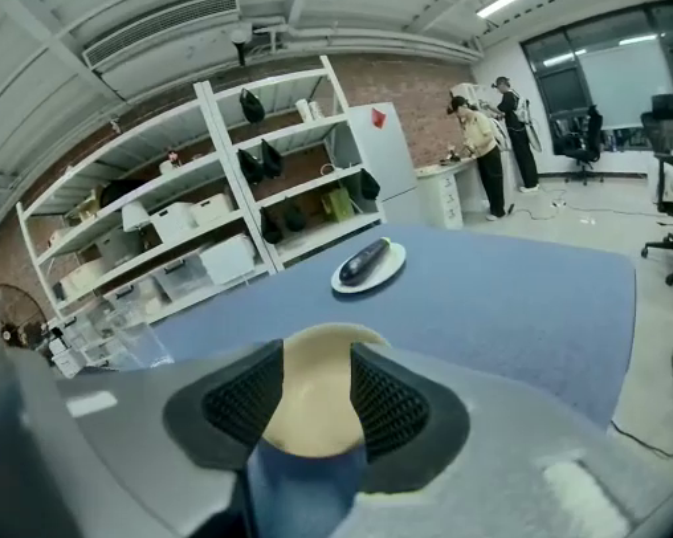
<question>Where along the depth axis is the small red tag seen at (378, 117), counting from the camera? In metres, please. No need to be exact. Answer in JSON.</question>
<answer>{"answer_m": 1.4}</answer>
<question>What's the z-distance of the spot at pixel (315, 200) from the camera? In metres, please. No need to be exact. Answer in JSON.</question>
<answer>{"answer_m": 1.9}</answer>
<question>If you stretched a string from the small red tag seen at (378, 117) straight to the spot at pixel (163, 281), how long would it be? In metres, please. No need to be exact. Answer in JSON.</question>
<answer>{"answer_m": 2.1}</answer>
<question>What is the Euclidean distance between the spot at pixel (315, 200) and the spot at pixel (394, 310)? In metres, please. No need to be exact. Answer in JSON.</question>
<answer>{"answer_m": 1.9}</answer>
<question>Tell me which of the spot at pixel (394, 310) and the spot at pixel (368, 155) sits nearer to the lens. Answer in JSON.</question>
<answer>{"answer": "spot at pixel (394, 310)"}</answer>
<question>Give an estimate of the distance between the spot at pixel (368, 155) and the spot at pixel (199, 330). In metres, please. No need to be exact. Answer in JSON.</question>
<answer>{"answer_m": 1.6}</answer>
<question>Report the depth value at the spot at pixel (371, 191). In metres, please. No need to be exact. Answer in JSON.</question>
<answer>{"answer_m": 1.5}</answer>
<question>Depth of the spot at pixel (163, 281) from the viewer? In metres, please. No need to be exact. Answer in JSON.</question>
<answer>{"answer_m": 1.1}</answer>
